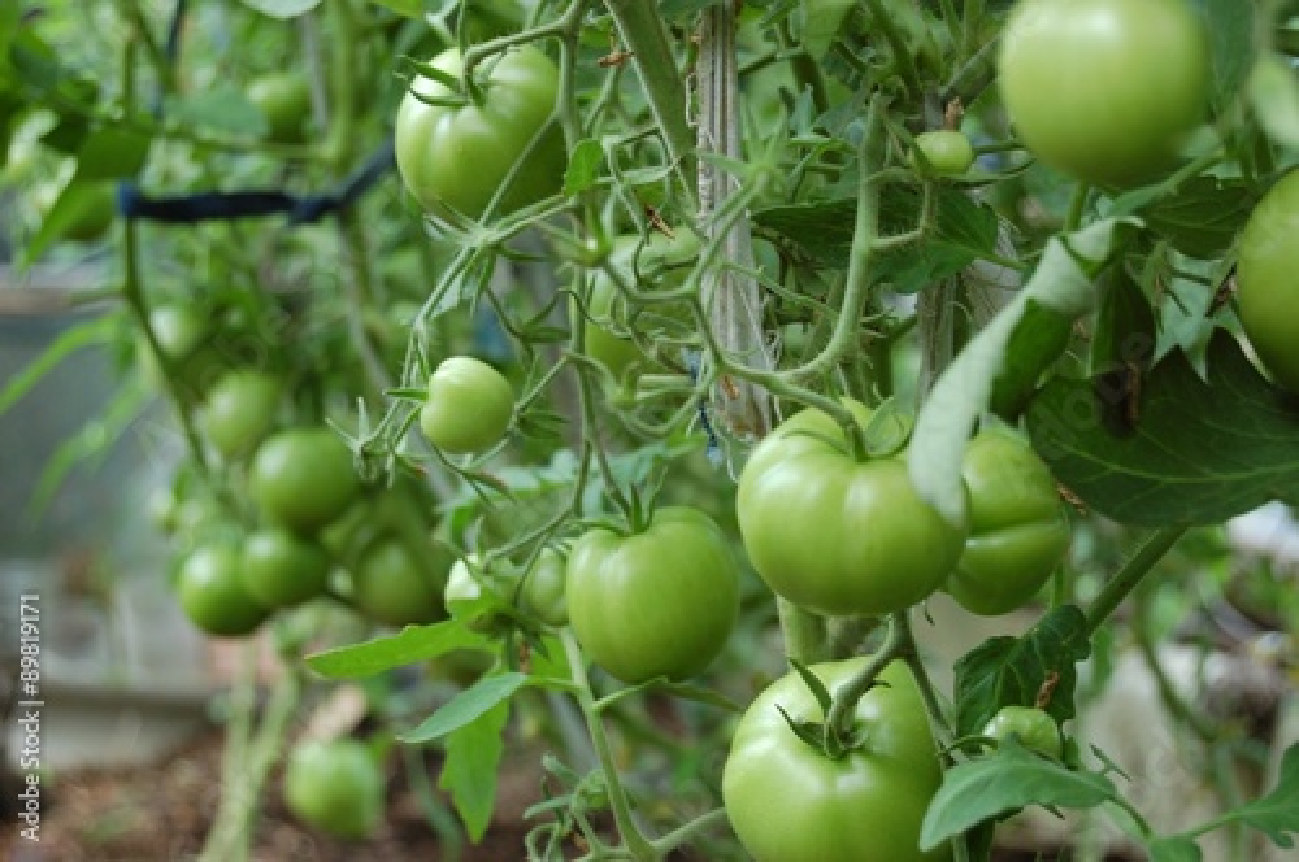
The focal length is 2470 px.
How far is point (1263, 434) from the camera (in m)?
0.811
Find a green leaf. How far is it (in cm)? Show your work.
Location: (996, 359)
Endpoints: (915, 484), (1110, 219)
Size in the image = √((1110 − 915)² + (484 − 219)²) = 329 px
Real size ≈ 9.3 cm
Distance = focal length × real size / size in the image = 2470 × 9.3 / 329 = 69.8 cm
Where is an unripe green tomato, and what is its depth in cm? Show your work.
Location: (1006, 525)
Endpoints: (998, 614), (1011, 434)
Size in the image = √((1011 − 998)² + (614 − 434)²) = 180 px
Real size ≈ 6.0 cm
Distance = focal length × real size / size in the image = 2470 × 6.0 / 180 = 82.3 cm
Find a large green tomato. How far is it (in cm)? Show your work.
Location: (840, 523)
Endpoints: (749, 458), (936, 588)
Size in the image = √((936 − 749)² + (588 − 458)²) = 228 px
Real size ≈ 7.1 cm
Distance = focal length × real size / size in the image = 2470 × 7.1 / 228 = 76.9 cm
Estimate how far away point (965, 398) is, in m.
0.694
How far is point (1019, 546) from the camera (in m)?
0.822
